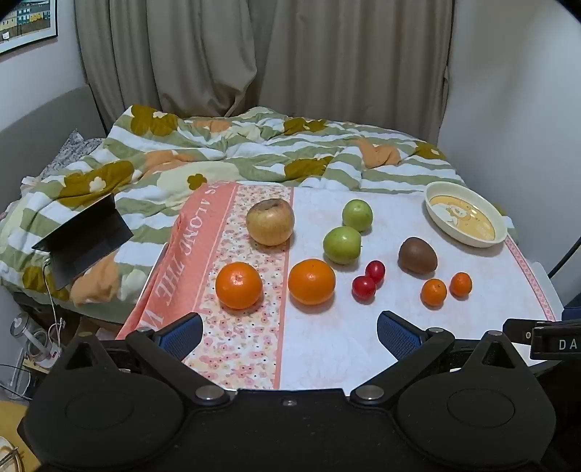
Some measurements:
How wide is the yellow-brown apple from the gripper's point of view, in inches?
2.7 in
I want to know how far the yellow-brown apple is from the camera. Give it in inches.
14.5 in
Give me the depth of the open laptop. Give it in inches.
26.4 in
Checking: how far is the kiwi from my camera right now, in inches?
14.2 in
